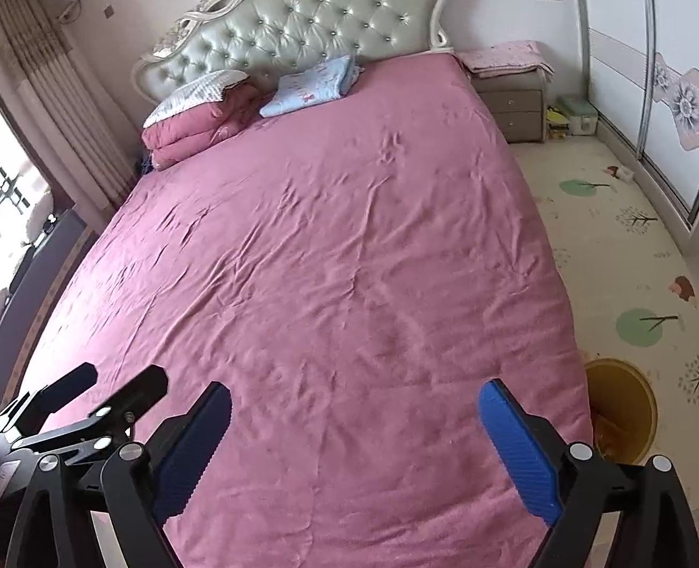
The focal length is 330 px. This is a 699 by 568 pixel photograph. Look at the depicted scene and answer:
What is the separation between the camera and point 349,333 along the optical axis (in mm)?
559

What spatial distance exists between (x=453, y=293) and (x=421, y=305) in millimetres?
60

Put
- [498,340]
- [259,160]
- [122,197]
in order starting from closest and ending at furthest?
[498,340] < [259,160] < [122,197]

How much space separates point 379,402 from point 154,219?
126.6cm

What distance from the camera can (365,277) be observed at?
625 mm

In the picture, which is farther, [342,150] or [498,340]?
[342,150]

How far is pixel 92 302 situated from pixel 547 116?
2457 millimetres

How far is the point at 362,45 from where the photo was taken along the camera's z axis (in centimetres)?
148.0

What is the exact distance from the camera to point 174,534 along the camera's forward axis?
0.391 meters

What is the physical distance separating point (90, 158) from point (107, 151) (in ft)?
0.529

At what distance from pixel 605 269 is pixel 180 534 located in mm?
1483

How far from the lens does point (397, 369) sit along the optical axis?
1.603 feet

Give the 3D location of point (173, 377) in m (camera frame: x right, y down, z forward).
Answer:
(-0.385, 0.200, 0.624)

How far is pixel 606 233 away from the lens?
1065 mm

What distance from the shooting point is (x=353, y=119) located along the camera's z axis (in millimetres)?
1125

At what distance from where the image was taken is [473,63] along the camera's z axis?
1355 mm

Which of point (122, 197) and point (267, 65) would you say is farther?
point (122, 197)

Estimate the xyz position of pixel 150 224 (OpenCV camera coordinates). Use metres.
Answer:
(-0.855, -0.262, 1.219)

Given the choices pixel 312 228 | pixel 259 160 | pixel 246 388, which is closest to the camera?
pixel 246 388

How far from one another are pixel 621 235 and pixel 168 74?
2.725 meters

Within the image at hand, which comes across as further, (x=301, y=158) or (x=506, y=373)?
(x=301, y=158)

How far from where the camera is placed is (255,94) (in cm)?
166.3

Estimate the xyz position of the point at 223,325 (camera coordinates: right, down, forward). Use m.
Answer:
(-0.271, 0.088, 0.671)
